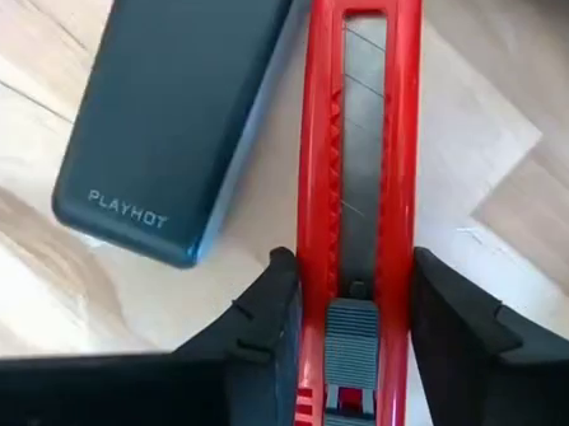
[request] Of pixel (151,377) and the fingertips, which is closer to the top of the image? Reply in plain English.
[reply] The fingertips are closer to the top edge than pixel (151,377).
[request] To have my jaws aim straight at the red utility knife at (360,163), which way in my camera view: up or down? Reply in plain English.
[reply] Per the wrist feed, pointing the jaws at the red utility knife at (360,163) needs a move up.
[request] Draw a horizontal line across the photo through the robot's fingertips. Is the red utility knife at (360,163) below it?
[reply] No.
